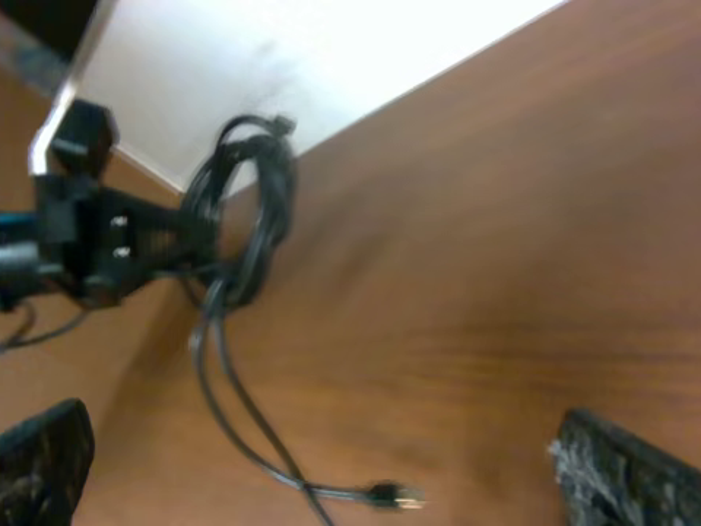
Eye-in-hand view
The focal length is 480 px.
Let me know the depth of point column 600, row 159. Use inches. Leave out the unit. 14.2
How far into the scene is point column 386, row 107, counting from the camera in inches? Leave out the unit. 27.1
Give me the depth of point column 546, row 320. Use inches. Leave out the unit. 12.7
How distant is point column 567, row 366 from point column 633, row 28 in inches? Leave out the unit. 11.9
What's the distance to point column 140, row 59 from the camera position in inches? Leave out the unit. 29.6
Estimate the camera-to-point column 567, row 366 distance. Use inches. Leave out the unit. 11.6
